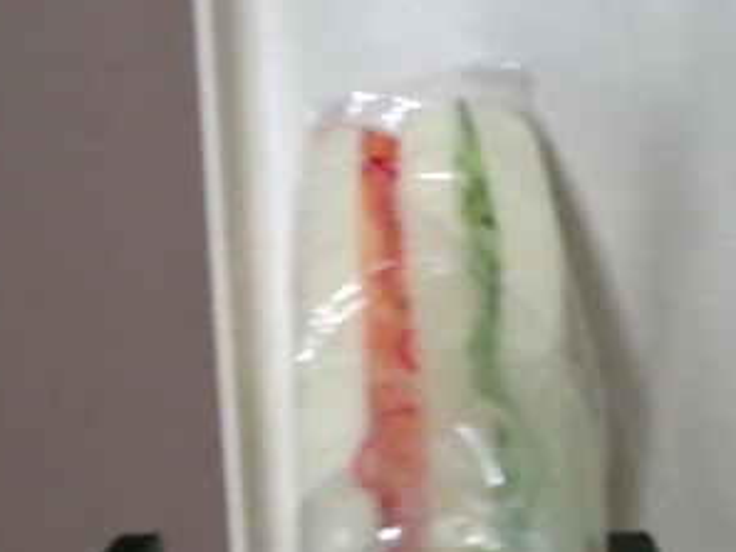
<question>Estimate depth: pixel 154,441.</question>
<answer>Estimated at 24.2 centimeters.</answer>
<question>Depth-wise, which is further back, pixel 630,21 or the sandwich near 442,481?</question>
<answer>pixel 630,21</answer>
<question>If I'm looking through this camera, how far away is pixel 234,451?</question>
<answer>It's roughly 22.8 centimeters from the lens.</answer>
<question>What's nearer the camera in this picture, pixel 211,288 or pixel 561,315?</question>
<answer>Pixel 561,315 is the nearer one.</answer>
<question>Quick one: depth of pixel 363,63?</question>
<answer>Somewhere near 20.9 centimeters.</answer>
<question>Range to pixel 571,219?</question>
<answer>Maybe 20.1 centimeters.</answer>
<question>How far is the sandwich near 442,481 located from pixel 234,451?</question>
<answer>Looks like 8.2 centimeters.</answer>
